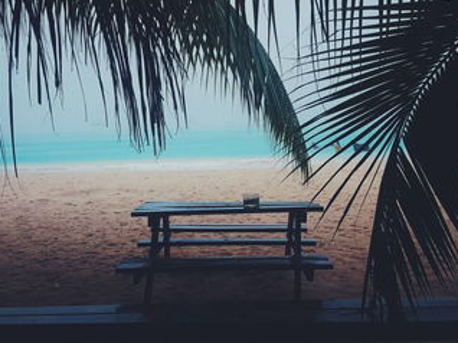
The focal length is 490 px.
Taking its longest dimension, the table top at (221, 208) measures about 5.4 feet.
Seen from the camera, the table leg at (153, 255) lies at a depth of 13.4 feet.
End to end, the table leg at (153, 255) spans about 2.5 feet.
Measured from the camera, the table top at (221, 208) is 13.7 feet away.
